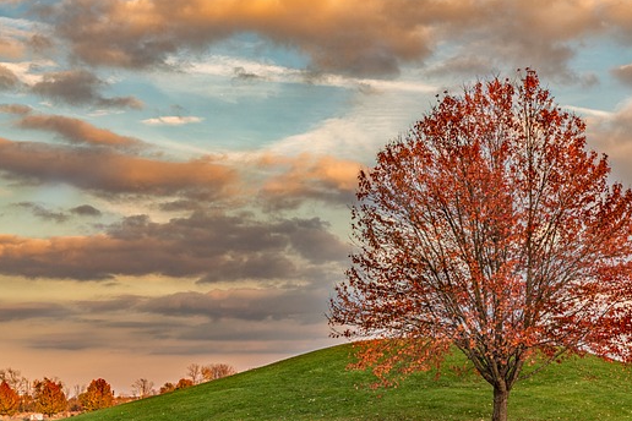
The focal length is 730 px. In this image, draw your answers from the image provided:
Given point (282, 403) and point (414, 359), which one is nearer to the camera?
point (414, 359)

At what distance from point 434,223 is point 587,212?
833 cm

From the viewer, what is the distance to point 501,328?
39.7 meters

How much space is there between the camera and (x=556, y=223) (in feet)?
131

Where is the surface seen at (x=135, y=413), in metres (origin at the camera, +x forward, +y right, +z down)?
(60.91, -15.04, 16.89)

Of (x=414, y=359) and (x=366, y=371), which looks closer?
(x=414, y=359)

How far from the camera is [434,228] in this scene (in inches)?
1577

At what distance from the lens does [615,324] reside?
38590 mm

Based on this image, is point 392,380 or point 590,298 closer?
point 590,298

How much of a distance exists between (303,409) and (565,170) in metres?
26.2

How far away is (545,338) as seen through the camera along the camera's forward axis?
39.9 meters

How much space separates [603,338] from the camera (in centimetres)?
3849

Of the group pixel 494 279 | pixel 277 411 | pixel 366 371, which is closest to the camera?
pixel 494 279

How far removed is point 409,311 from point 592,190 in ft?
39.3

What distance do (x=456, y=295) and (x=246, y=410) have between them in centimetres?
2269

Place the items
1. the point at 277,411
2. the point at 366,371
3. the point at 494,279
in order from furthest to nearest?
1. the point at 366,371
2. the point at 277,411
3. the point at 494,279

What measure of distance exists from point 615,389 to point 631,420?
10.2 m

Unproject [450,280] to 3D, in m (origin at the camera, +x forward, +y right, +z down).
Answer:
(40.13, 7.37, 3.87)

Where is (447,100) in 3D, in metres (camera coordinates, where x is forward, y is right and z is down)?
(41.94, 7.52, -6.25)

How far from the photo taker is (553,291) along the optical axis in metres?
40.0

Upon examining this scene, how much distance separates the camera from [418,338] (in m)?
40.4

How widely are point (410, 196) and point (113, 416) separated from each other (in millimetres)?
34969

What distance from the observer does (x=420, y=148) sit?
41.2 meters
